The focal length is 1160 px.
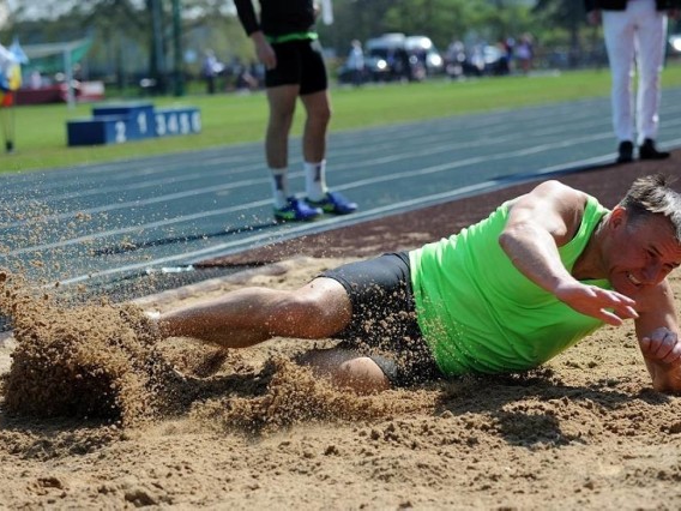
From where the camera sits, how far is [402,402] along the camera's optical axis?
396 centimetres

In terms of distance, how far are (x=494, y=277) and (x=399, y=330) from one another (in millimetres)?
409

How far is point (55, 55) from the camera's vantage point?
146 feet

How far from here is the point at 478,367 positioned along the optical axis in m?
4.25

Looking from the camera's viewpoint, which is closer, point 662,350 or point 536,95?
point 662,350

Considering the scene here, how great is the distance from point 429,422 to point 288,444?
465mm

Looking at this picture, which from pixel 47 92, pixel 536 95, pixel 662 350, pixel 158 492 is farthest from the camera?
pixel 47 92

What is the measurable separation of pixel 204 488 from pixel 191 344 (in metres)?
1.52

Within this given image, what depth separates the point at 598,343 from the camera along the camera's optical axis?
504 cm

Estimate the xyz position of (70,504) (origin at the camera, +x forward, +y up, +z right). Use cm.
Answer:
(315, -68, -73)

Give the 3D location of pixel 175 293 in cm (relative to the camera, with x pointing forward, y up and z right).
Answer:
(602, -20, -86)

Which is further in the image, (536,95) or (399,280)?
(536,95)

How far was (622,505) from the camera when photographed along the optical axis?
293 cm

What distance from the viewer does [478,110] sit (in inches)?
896

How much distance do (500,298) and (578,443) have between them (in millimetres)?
710

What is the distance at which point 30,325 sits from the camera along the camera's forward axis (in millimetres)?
4159

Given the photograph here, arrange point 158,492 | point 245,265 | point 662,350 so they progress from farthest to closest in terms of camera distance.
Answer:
point 245,265, point 662,350, point 158,492

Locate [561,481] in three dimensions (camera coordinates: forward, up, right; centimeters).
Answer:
(317, -62, 61)

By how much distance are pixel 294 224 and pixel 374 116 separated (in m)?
13.9

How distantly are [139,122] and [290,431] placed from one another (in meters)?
14.8

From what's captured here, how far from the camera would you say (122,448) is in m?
3.64

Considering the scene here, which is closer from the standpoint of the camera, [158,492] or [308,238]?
[158,492]

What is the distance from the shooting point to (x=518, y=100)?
85.9 feet
